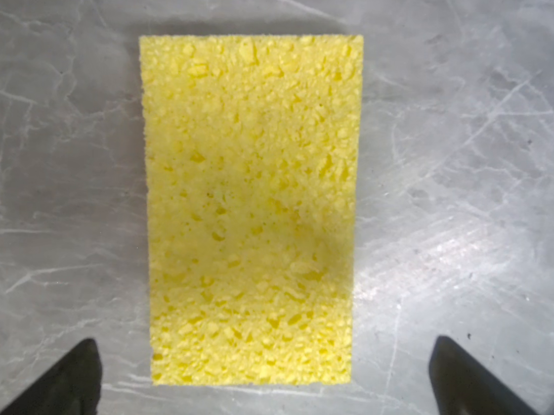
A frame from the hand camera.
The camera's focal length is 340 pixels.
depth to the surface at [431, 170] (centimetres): 13.4
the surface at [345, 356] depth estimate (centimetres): 13.4
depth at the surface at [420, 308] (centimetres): 14.8
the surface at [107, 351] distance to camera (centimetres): 15.1
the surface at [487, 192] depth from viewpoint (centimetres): 13.6
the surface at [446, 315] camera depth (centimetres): 14.9
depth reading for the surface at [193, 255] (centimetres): 12.5
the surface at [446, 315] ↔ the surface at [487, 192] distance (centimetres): 5.0
